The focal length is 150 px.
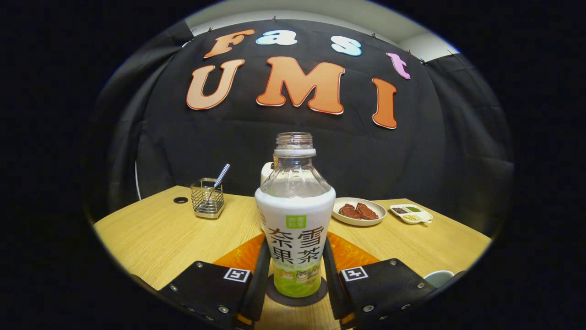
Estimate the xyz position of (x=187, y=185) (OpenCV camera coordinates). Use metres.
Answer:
(-0.497, 0.077, 0.553)

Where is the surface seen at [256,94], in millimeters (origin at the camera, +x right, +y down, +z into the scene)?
(-158, -341, 498)

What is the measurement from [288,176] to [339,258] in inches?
3.10

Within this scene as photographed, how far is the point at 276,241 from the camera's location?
9.8 cm

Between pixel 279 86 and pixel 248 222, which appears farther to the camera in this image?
pixel 279 86

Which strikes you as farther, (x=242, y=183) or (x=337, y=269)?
(x=242, y=183)

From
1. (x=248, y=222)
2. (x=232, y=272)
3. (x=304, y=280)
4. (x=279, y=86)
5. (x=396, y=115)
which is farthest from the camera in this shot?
(x=396, y=115)

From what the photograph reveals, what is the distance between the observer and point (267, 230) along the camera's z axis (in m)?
0.099

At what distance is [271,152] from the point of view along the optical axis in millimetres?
545

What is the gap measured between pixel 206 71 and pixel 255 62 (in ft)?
0.825

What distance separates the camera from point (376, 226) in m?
0.324

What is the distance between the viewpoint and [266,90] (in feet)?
1.623

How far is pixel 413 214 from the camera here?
35.6 centimetres

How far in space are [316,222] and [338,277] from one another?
46 millimetres

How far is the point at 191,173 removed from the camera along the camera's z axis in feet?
1.783

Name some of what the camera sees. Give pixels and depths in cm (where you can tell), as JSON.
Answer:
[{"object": "orange mat", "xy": [355, 253], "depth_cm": 9.3}, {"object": "dark round coaster", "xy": [318, 294]}, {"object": "small divided dish", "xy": [410, 210], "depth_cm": 39.7}, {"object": "bottle", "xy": [295, 215], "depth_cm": 8.5}, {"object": "wire utensil holder", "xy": [207, 198]}, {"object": "wooden table", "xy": [151, 238]}]

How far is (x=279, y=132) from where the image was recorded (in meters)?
0.532

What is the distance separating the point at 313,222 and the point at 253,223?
262 mm
